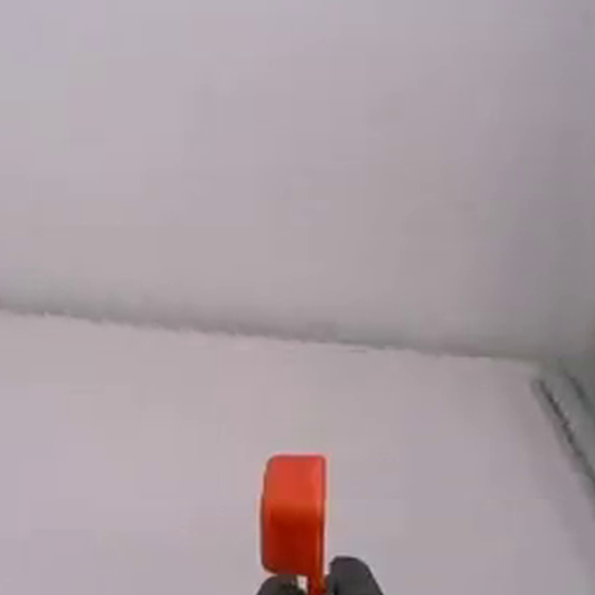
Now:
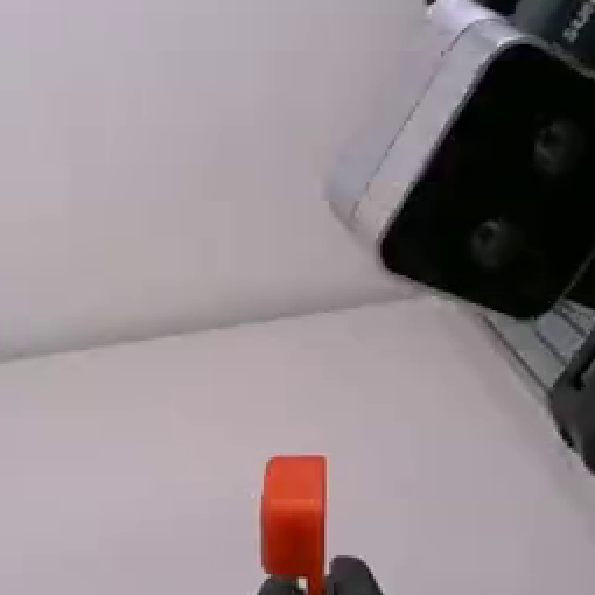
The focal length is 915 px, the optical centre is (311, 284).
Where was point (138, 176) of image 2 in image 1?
[249, 172]
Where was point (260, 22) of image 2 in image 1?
[407, 54]
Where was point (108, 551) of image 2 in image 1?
[133, 531]
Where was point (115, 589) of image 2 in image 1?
[132, 571]
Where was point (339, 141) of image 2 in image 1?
[452, 188]
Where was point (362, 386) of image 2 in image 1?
[414, 434]
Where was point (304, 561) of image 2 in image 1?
on the gripper
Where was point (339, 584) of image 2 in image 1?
on the gripper
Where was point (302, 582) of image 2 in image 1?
on the gripper
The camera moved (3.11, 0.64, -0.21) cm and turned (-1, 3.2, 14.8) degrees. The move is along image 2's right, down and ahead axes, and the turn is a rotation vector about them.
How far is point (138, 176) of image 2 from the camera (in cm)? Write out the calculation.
Match in image 1: (249, 172)
Lens distortion: small
Without the rotation = (249, 172) rotated by (1, -3.2, -14.8) degrees = (169, 182)
Shift in x = 169 − 138 = 31 px
Pixels from centre = 169 − 311 = -142 px
Depth = (focal length × move right − pixels from centre × move ahead) / shift = (915 × 3.11 − (-142) × (-0.21)) / 31 = (2845.65 − 29.82) / 31 = 2815.83 / 31 = 90.8 cm
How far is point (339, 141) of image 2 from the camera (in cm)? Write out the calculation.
Match in image 1: (452, 188)
Lens distortion: small
Without the rotation = (452, 188) rotated by (1, -3.2, -14.8) degrees = (370, 146)
Shift in x = 370 − 339 = 31 px
Pixels from centre = 370 − 311 = 59 px
Depth = (focal length × move right − pixels from centre × move ahead) / shift = (915 × 3.11 − 59 × (-0.21)) / 31 = (2845.65 − (-12.39)) / 31 = 2858.04 / 31 = 92.2 cm
